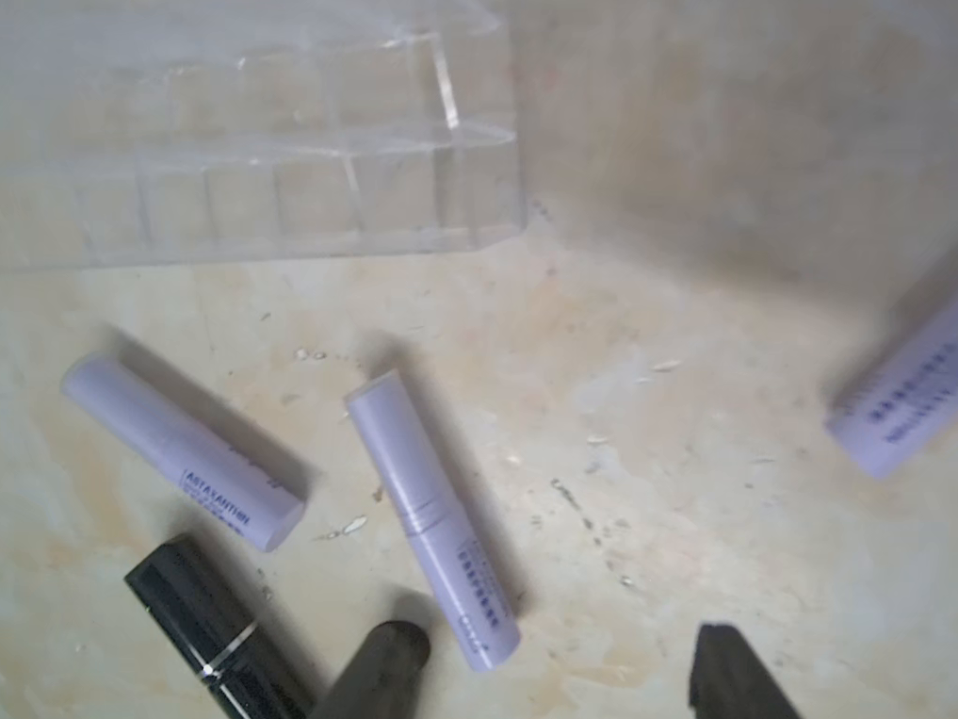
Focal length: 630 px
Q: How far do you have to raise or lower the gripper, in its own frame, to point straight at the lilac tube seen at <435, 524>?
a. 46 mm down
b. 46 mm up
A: a
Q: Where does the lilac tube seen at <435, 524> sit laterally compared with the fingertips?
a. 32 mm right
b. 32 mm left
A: b
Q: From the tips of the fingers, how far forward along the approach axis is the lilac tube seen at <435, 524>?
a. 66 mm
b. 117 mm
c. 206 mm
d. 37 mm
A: a
